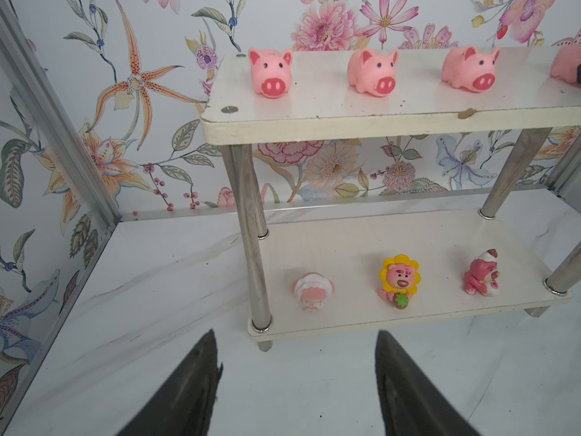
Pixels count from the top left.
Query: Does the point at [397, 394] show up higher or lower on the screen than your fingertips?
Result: lower
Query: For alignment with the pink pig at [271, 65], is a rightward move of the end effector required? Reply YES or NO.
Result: NO
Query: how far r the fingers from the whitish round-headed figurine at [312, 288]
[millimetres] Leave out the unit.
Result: 251
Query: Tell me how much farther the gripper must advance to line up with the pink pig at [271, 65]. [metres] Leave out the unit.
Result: 0.145
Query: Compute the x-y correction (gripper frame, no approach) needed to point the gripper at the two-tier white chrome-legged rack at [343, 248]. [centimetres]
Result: right by 8.1; down by 18.9
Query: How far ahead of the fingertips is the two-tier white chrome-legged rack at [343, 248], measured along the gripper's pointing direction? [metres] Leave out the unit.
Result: 0.309
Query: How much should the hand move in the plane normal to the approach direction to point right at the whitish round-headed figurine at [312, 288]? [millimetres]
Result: right by 20; down by 161
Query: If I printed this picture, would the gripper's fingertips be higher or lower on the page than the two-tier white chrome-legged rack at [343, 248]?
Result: lower
